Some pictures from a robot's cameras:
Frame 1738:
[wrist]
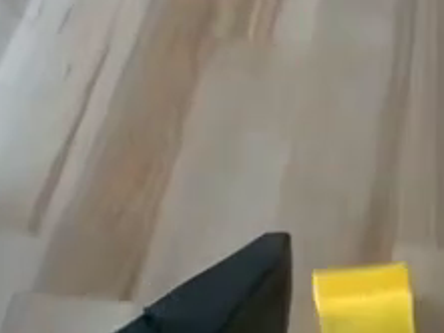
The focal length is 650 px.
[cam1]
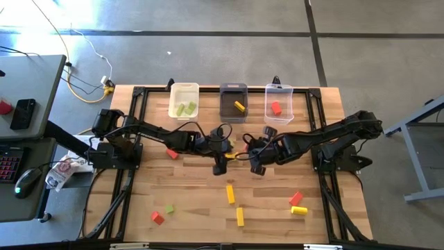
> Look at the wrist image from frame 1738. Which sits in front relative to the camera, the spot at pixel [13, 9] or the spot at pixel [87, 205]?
the spot at pixel [87, 205]
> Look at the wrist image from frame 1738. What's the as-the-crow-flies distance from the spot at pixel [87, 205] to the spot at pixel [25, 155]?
3.9 centimetres
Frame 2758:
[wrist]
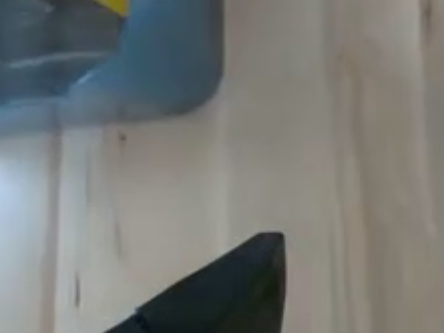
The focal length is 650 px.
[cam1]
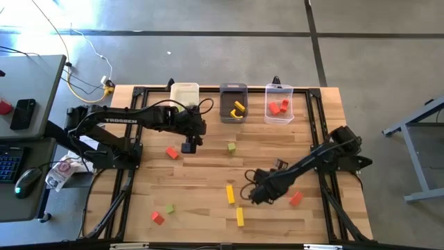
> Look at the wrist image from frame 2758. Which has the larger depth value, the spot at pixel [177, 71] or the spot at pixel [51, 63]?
the spot at pixel [51, 63]
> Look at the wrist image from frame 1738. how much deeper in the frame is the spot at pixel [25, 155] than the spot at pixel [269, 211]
4.0 centimetres
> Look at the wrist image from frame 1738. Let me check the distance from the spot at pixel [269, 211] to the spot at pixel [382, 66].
7.9 centimetres
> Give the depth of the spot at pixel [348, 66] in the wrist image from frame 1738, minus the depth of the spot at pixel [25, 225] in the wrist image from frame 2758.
-7.3 centimetres
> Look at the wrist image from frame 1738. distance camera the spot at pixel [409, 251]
22.6 centimetres
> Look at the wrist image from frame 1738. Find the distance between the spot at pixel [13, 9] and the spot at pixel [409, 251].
21.9 centimetres
